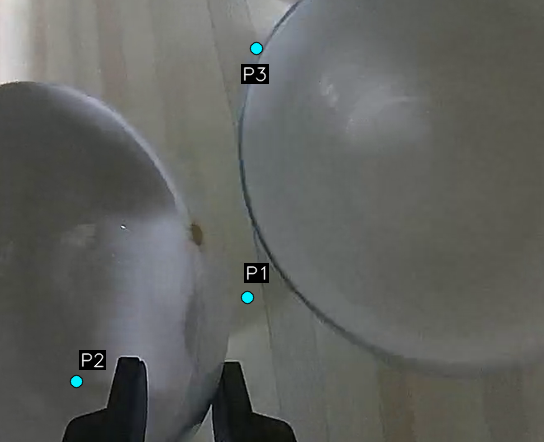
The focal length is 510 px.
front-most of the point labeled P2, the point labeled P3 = point labeled P2
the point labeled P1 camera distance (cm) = 19.7
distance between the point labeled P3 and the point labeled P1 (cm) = 10.4
